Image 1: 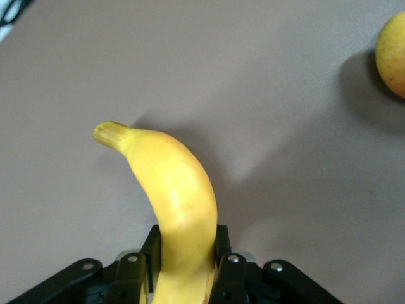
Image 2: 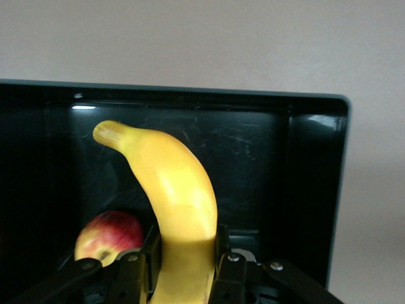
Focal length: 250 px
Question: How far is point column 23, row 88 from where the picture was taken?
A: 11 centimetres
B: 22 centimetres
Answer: B

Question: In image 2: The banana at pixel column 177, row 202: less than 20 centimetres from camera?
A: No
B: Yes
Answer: B

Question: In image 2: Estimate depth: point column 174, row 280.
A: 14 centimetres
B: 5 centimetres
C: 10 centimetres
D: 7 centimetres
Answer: A

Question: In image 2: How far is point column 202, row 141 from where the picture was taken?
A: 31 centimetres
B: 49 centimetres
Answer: A

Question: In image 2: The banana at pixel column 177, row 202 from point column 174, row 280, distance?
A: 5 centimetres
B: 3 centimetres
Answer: A

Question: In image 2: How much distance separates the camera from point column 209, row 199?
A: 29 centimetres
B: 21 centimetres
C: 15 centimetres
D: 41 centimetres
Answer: C

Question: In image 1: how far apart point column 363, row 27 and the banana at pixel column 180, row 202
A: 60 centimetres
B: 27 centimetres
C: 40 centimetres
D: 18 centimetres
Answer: D

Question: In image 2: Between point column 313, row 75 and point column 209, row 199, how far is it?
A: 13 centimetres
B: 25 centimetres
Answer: B

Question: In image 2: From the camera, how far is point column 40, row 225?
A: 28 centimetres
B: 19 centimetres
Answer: A

